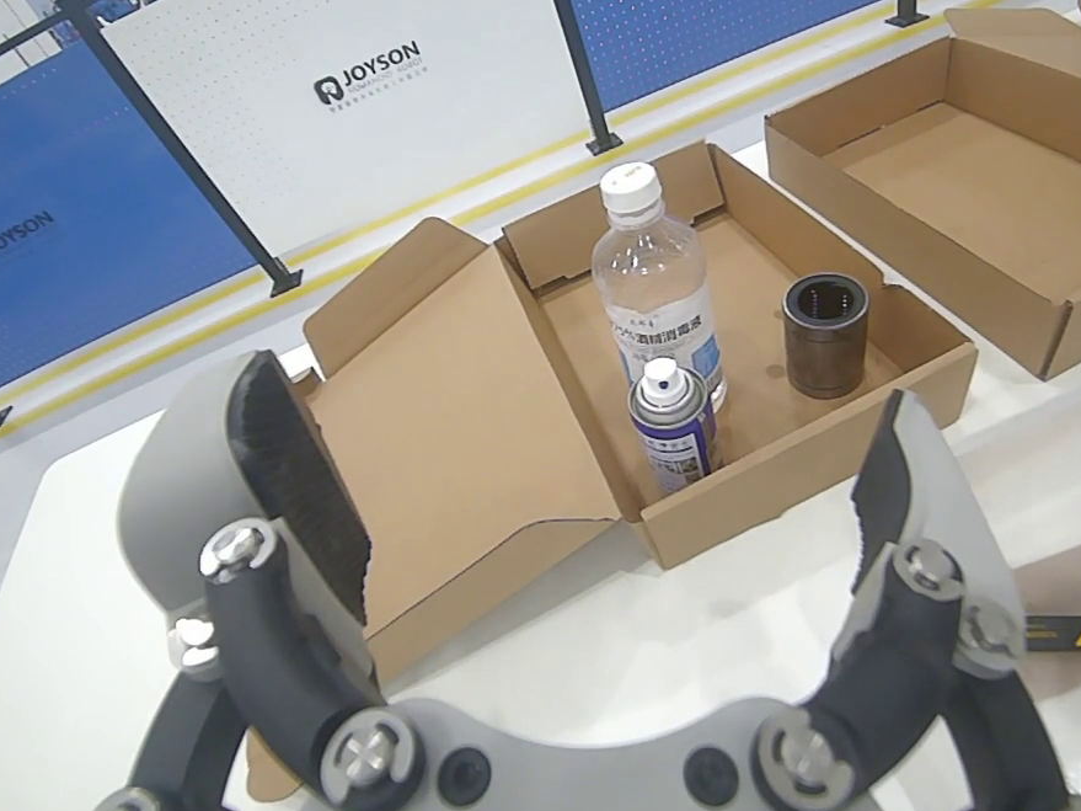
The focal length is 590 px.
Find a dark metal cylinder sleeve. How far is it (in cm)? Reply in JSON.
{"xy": [825, 309], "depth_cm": 38.1}
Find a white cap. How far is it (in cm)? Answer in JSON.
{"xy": [629, 192], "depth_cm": 29.8}
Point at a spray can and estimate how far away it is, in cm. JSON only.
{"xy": [673, 414], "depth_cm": 30.3}
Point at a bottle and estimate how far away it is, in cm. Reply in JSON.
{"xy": [651, 268], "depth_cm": 31.8}
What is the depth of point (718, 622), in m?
0.321
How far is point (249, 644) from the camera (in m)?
0.071
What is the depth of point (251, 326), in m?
2.259
